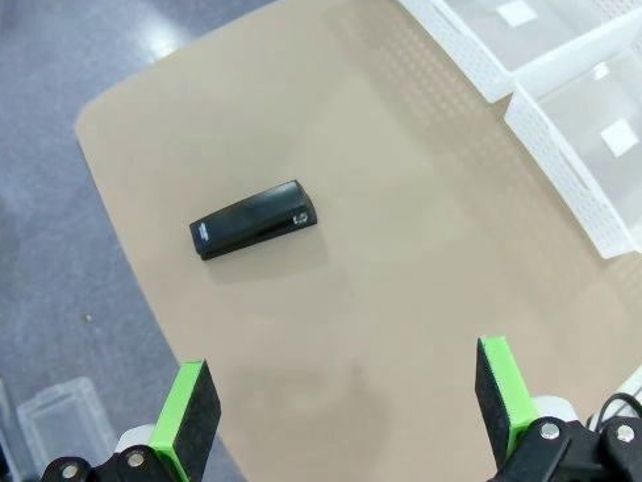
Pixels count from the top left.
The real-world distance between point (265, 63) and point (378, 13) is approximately 6.2 inches.
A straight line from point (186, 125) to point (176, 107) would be 1.1 inches long.
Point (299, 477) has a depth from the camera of 16.0 inches.
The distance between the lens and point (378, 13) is 21.4 inches.
